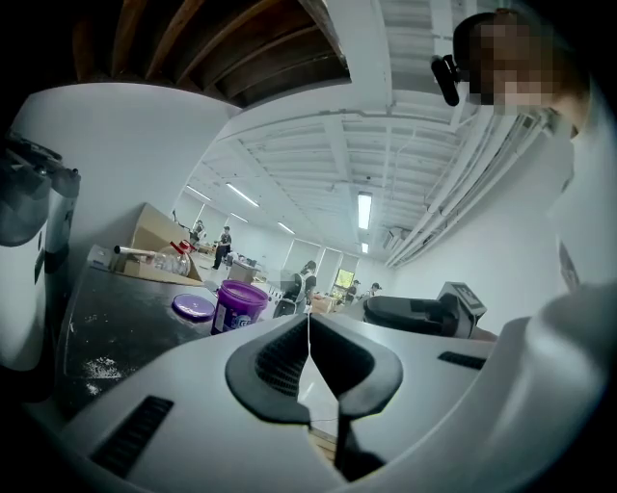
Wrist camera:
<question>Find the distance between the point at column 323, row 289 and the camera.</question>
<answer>4.33 m</answer>
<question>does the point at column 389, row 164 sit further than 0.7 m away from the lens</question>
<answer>yep</answer>
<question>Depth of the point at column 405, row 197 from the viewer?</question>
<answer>1.96 m</answer>
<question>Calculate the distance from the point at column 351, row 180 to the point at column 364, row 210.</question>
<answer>0.49 m</answer>
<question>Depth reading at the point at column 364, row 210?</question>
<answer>2.07 m</answer>
